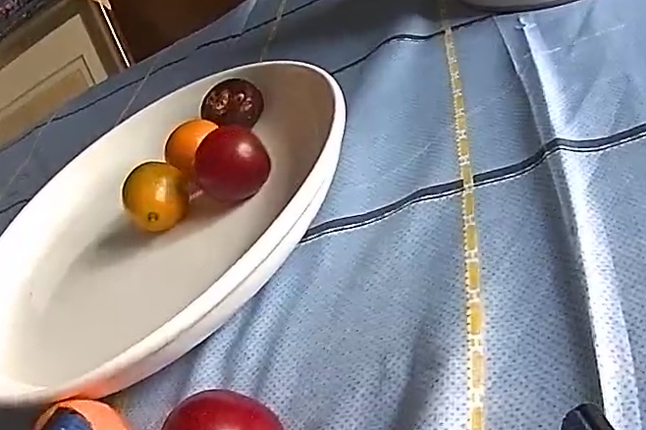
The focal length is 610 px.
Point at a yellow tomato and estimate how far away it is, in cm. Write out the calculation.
Position in the image: (154, 195)
Edges: (155, 161), (155, 234)
Span in the image = 234 - 161 = 73 px
Physical span ≈ 3.9 cm
Distance from the camera = focal length × physical span / span in the image = 610 × 3.9 / 73 = 32.6 cm
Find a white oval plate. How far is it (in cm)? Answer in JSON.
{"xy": [51, 333], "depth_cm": 30.8}
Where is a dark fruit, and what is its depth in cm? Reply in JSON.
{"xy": [233, 104], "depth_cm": 35.6}
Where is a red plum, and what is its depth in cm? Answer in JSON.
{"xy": [233, 163], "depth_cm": 30.0}
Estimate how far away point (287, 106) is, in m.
0.34
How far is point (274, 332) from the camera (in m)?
0.24
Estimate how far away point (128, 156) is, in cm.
40.7
